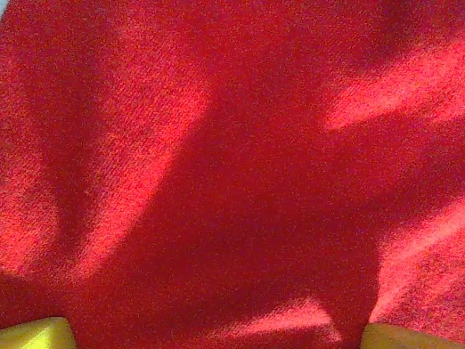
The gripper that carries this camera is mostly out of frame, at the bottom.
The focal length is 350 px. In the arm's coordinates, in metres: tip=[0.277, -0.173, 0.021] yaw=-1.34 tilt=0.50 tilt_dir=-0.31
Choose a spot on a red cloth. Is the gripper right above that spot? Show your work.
Red cloth: pixel (224, 184)
Where the gripper would land: (214, 340)
Gap right in the picture ~ 0.003 m
Gap up in the picture ~ 0.042 m
Picture right, in the arm's axes = (cos(yaw), sin(yaw)) = (cos(-1.34), sin(-1.34)) = (0.229, -0.973)
Picture up, in the arm's axes = (-sin(yaw), cos(yaw)) = (0.973, 0.229)
Move = gap right * picture right + gap up * picture up = 0.003 * (0.229, -0.973) + 0.042 * (0.973, 0.229) = (0.042, 0.007) m
New position = tip + move = (0.277, -0.173) + (0.042, 0.007) = (0.319, -0.166) m
Distance to move = sqrt(0.042**2 + 0.007**2) = 0.043 m
Lined up (within 0.02 m)? 0.043 >= 0.02, so no
